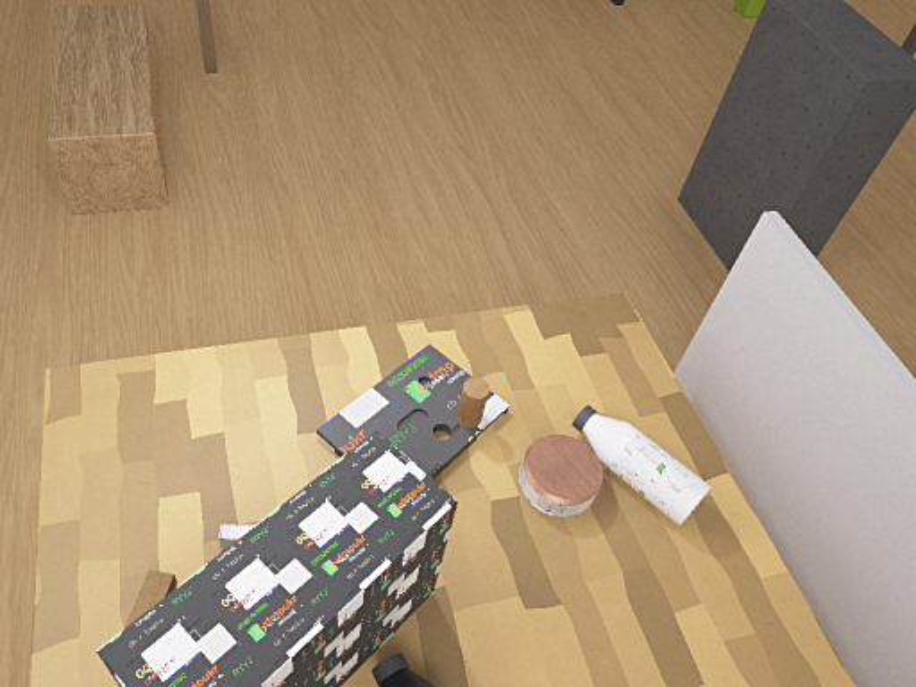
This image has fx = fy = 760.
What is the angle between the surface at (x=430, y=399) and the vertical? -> about 89°
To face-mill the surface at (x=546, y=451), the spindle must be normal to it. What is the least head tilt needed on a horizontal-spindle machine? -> about 89°
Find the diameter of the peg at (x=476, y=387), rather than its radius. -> about 3 cm
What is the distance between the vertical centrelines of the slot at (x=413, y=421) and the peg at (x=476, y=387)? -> about 6 cm
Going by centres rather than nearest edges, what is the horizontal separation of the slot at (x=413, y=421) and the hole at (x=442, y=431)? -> about 3 cm
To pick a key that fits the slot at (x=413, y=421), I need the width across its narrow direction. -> about 2 cm
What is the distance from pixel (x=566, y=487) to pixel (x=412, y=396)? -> about 20 cm
